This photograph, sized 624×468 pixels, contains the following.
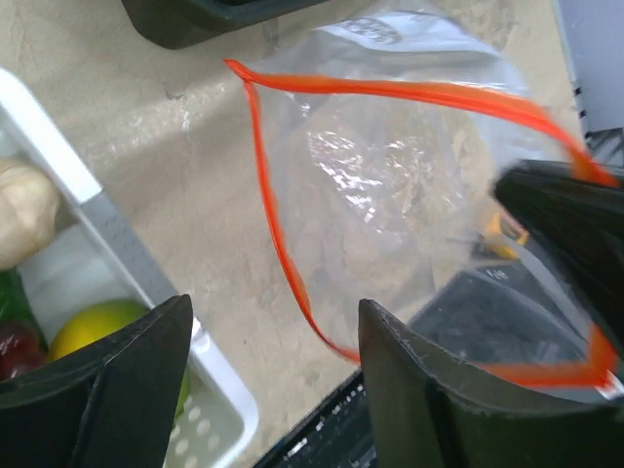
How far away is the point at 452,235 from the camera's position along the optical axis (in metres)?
0.41

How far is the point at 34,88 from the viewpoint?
0.22 m

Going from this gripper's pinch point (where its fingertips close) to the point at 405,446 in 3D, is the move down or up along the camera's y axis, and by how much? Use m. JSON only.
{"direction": "down", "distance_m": 0.019}

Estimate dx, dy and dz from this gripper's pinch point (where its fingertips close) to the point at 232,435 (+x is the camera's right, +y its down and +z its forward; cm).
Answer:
(-2.8, 8.0, 6.9)

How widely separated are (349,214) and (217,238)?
0.11 m

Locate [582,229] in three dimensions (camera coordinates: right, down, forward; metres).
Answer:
(0.087, -0.001, 0.139)

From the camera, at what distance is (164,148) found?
0.26 meters

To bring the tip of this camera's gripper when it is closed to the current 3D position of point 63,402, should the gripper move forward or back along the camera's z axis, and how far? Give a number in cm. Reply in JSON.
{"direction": "back", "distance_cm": 8.4}

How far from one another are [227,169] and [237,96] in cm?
5.0

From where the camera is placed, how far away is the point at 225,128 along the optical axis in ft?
0.93

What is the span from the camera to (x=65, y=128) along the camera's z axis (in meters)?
0.23

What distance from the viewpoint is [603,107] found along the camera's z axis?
55.1 centimetres

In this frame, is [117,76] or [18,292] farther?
[117,76]

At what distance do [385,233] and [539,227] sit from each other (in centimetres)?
21.1

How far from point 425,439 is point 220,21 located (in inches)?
6.81

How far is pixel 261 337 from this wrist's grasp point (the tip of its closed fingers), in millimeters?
171

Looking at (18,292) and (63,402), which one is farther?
(18,292)

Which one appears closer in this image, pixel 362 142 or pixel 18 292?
pixel 18 292

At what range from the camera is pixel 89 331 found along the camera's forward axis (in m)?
0.20

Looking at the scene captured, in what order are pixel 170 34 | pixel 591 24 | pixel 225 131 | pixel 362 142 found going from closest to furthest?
pixel 170 34 < pixel 225 131 < pixel 362 142 < pixel 591 24

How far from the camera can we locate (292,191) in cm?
31.3

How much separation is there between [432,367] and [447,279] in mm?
338

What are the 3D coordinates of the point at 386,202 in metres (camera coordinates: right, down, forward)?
(0.063, -0.027, 0.360)

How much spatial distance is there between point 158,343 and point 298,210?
0.22 m

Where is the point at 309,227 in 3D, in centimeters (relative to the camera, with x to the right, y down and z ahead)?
(-0.2, -0.5, 32.4)

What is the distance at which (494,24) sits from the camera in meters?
0.42

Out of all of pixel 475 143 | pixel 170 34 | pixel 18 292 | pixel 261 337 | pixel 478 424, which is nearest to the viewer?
pixel 478 424
